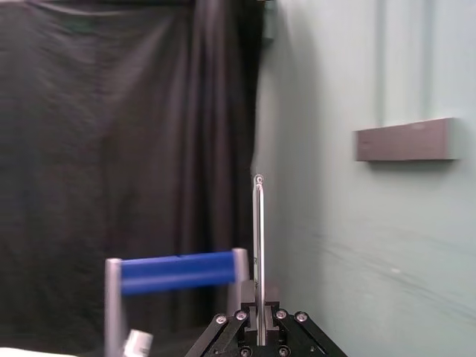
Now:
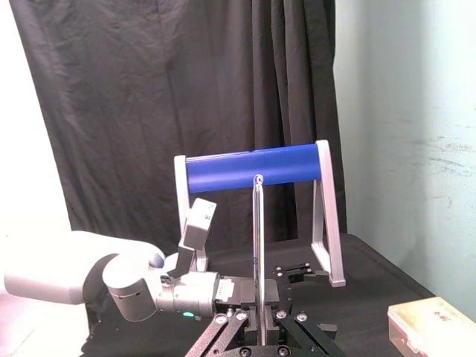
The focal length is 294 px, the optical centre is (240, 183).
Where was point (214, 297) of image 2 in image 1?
out of view
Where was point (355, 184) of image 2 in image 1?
[268, 261]
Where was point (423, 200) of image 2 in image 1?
[319, 286]
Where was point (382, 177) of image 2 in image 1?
[289, 260]
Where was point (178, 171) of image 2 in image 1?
[111, 274]
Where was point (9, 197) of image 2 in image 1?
out of view
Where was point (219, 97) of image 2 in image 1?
[151, 176]
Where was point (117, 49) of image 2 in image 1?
[52, 118]
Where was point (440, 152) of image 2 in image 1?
[330, 249]
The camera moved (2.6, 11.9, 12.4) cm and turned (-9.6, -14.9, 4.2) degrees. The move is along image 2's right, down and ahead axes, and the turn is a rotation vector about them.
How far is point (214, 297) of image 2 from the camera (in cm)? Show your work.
Match in image 1: out of view, so can't triangulate
Estimated depth ~ 37.1 cm
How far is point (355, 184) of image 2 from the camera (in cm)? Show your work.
Match in image 1: (268, 261)
Lens distortion: small
Corrected for the turn = (268, 261) rotated by (9.6, 14.9, -4.2) degrees = (351, 208)
Disparity in y = 208 - 184 = 24 px
Pixels from centre = 208 - 183 = 25 px
Depth = (focal length * move down - pixels from centre * move ahead) / disparity = (294 * 11.9 - 25 * 12.4) / 24 = (3498.6 - 310) / 24 = 3188.6 / 24 = 132.9 cm
